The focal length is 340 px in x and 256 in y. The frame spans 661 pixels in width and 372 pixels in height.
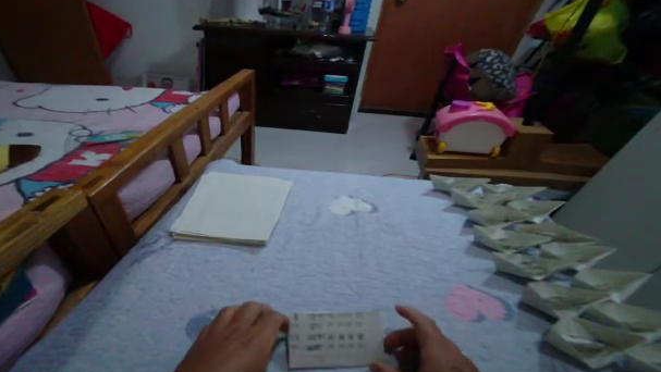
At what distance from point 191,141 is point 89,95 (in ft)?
2.25

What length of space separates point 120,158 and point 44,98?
92.9cm

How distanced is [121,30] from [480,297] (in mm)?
2801

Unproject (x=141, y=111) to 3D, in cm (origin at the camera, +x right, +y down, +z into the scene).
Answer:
(-60.5, -31.5, 101.4)

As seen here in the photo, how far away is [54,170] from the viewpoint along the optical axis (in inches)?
27.11

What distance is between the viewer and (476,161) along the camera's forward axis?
51.02 inches

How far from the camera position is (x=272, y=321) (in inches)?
11.92

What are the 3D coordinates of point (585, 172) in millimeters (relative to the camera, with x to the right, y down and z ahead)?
(856, -58, 1271)

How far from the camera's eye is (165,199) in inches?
26.08

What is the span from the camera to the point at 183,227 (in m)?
0.46

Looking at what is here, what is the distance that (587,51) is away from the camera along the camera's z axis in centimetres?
163.5

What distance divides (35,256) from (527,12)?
9.352 ft

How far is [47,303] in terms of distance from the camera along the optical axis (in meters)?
0.38

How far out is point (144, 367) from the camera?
296 millimetres

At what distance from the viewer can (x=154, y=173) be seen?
603mm

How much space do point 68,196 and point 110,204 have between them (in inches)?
2.77

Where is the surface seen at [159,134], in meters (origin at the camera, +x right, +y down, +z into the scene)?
(-0.312, -0.123, 0.580)

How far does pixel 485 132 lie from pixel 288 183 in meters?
0.89
